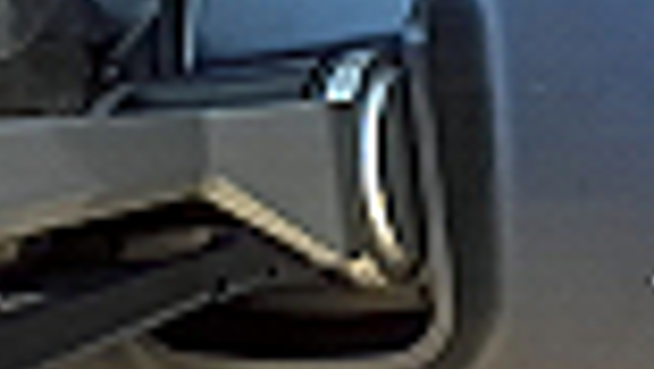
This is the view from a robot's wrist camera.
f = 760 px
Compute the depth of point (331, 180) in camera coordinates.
339mm
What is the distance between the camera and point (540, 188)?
390mm
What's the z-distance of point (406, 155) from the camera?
384mm
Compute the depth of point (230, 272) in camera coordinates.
316mm
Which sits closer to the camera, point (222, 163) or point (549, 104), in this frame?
point (222, 163)
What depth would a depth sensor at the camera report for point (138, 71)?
502mm
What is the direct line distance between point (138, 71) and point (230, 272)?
230mm
